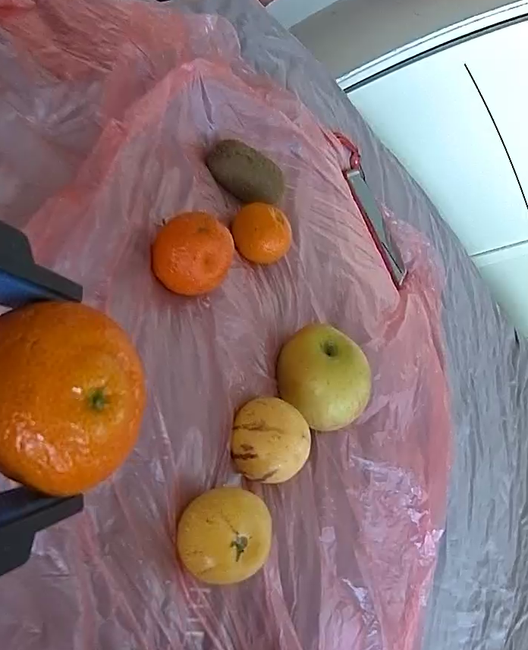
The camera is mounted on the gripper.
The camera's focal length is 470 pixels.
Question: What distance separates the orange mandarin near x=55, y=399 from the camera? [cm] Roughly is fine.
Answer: ~9 centimeters

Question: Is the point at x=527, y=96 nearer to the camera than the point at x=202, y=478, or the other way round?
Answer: the point at x=202, y=478

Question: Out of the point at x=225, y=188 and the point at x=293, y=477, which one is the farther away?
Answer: the point at x=225, y=188

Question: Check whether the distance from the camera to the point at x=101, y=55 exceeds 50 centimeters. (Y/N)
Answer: N

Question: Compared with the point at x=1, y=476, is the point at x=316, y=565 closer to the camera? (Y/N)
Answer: N

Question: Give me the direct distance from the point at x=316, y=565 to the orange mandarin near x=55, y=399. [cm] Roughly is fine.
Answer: ~25 centimeters

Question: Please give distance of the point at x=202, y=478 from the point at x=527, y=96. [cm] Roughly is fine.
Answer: ~111 centimeters

